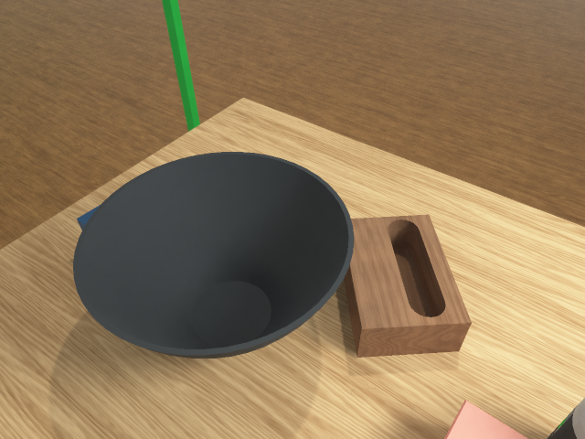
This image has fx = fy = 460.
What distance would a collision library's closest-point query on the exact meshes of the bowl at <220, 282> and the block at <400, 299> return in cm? 3.4
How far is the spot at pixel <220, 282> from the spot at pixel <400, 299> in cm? 16.8
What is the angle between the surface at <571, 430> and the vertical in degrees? 0
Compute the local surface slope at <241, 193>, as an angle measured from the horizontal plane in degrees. 60
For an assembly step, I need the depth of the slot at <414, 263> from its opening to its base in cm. 3.7
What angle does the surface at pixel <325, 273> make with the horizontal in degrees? 60
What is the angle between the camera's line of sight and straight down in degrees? 46
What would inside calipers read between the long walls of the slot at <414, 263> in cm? 2.9
